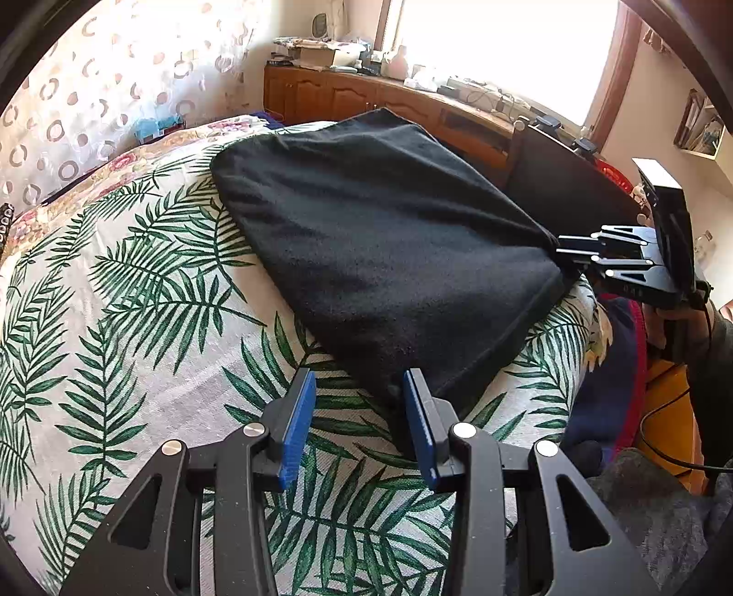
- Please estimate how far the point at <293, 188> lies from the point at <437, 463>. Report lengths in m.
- They're about 0.215 m apart.
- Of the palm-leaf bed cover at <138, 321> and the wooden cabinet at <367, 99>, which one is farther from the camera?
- The wooden cabinet, I'd say.
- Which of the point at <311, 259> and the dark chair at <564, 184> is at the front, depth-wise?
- Looks like the point at <311, 259>.
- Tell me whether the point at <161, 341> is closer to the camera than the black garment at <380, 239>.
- Yes
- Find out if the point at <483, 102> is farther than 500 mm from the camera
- Yes
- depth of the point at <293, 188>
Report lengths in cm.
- I'd estimate 21.2 cm.
